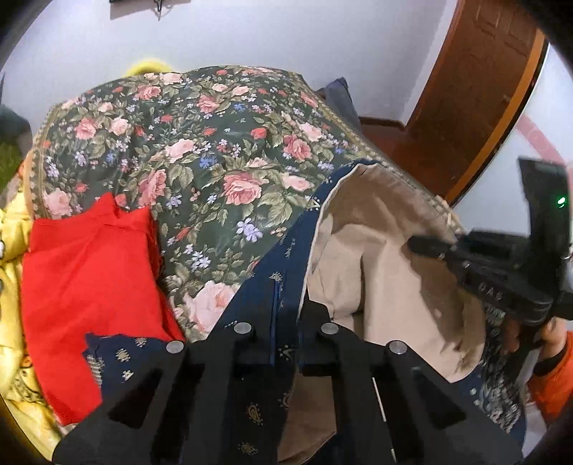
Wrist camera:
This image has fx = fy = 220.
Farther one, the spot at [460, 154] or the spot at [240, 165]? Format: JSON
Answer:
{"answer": "spot at [460, 154]"}
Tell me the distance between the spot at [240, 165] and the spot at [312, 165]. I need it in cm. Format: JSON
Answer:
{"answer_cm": 12.2}
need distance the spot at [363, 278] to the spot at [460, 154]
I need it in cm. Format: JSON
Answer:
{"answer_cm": 186.2}
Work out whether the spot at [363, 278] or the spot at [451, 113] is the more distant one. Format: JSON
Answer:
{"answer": "spot at [451, 113]"}
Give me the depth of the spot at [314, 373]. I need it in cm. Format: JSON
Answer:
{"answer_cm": 6.7}
